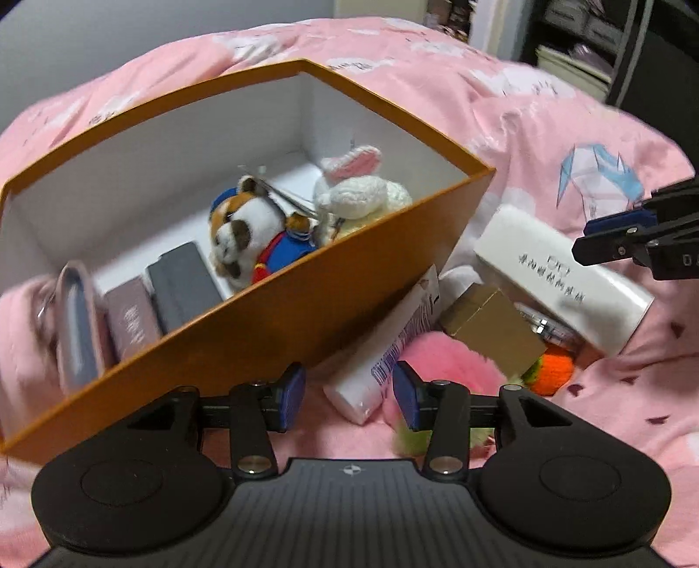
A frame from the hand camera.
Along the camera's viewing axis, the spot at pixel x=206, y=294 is 15.1 centimeters out.
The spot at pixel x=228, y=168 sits 29.9 centimeters from the camera.
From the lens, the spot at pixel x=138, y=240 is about 25.5 centimeters away.
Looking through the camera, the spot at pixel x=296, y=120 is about 30.7 centimeters away.
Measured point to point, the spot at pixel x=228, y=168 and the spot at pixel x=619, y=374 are 37.9 centimeters apart.
